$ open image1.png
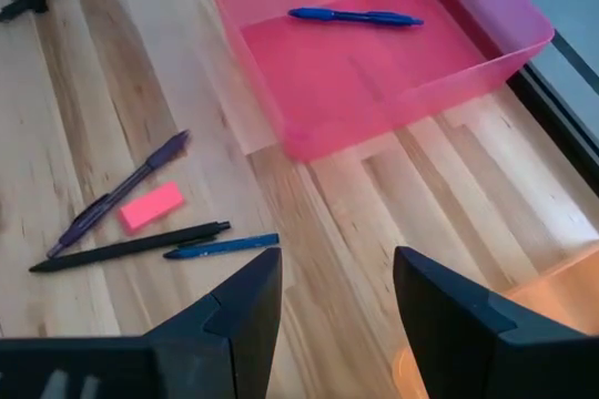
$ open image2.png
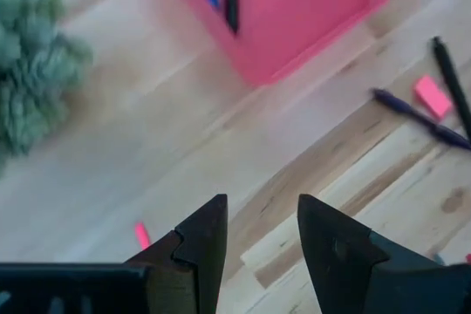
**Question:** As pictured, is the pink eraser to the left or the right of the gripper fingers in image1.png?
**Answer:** Left

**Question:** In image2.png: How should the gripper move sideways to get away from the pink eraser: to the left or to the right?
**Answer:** Left

